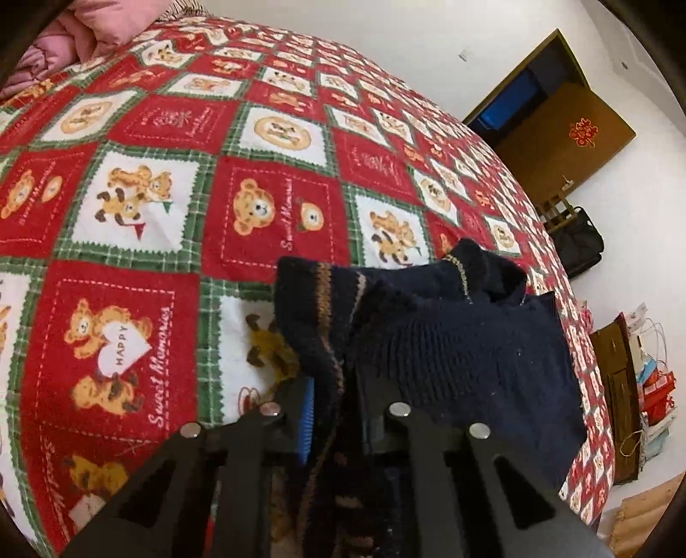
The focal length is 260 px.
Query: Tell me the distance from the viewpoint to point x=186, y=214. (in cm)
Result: 12.8
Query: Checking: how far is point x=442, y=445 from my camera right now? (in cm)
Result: 6.4
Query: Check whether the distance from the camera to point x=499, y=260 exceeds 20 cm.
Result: yes
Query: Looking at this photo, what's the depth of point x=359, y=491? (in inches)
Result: 3.5
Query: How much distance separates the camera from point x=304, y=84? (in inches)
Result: 11.6
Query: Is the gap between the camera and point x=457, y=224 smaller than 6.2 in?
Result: no
